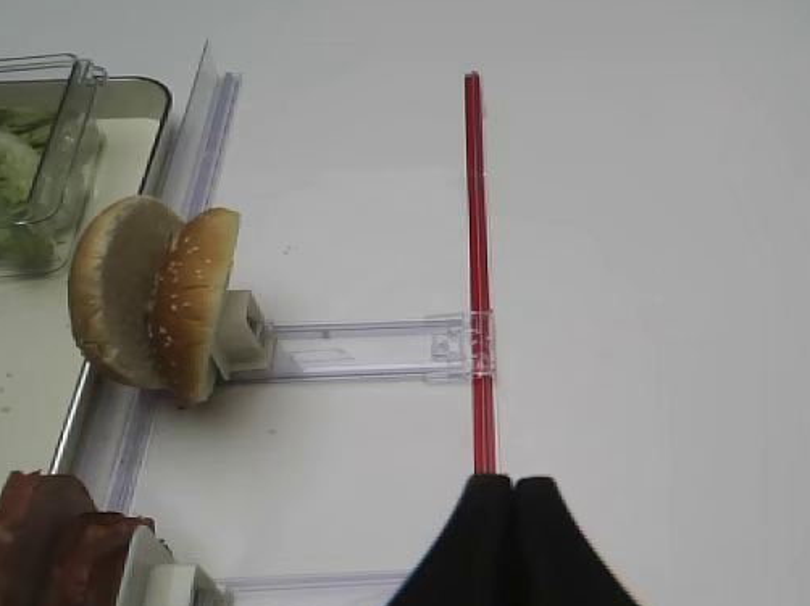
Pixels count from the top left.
Input: If a grasp were aimed at the exact centre of this view, on which side of the seeded bun located at (196, 265) would the gripper close, right or left?
Output: Right.
Input: If the photo were cut vertically halfway between the seeded bun located at (196, 265) and the red strip located at (486, 386), would the seeded bun located at (196, 265) be on the left or right piece?
Output: Left.
Input: In a Cartesian frame with y pointing up over the image, would subtracting the y of the red strip located at (486, 386) from the y of the seeded bun located at (196, 265) give a positive or negative number?
Output: Positive.
